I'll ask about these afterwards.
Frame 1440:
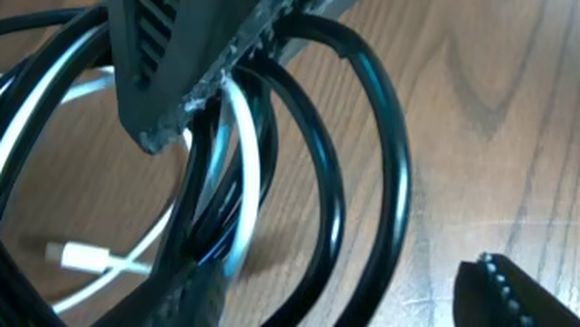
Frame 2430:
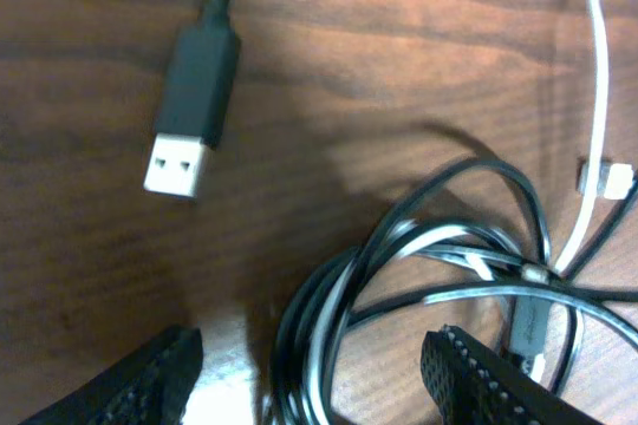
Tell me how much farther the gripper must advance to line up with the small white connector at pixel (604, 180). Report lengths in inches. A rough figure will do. 3 in
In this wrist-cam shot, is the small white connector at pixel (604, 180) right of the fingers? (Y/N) Y
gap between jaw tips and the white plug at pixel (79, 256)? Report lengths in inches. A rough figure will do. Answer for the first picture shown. 7 in
